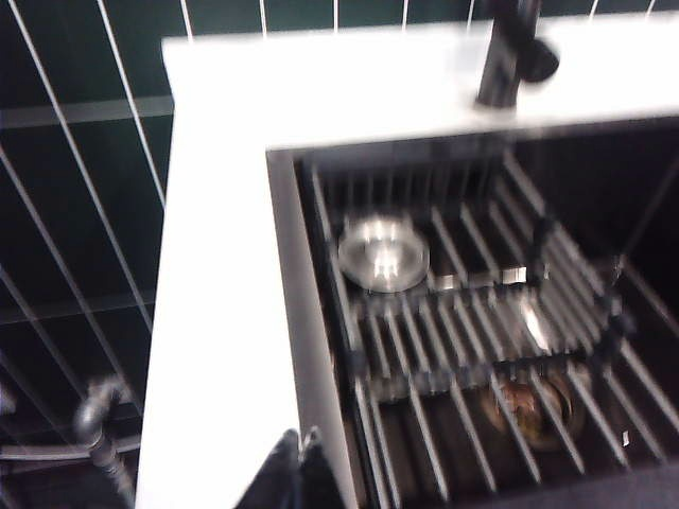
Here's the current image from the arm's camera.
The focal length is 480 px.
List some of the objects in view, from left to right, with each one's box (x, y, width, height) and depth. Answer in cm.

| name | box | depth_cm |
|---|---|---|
| metal pipe | [73, 376, 62, 133] | 76.0 |
| black dish rack | [296, 141, 383, 367] | 37.8 |
| metal bowl | [338, 215, 92, 78] | 44.5 |
| metal pipe | [432, 207, 37, 79] | 50.5 |
| metal pipe | [438, 301, 31, 66] | 39.8 |
| metal pipe | [460, 204, 41, 78] | 47.9 |
| black faucet | [476, 0, 83, 108] | 44.2 |
| metal bowl | [481, 368, 110, 84] | 52.0 |
| metal pipe | [490, 373, 52, 112] | 33.3 |
| metal pipe | [529, 367, 57, 108] | 34.9 |
| metal pipe | [567, 363, 63, 107] | 35.0 |

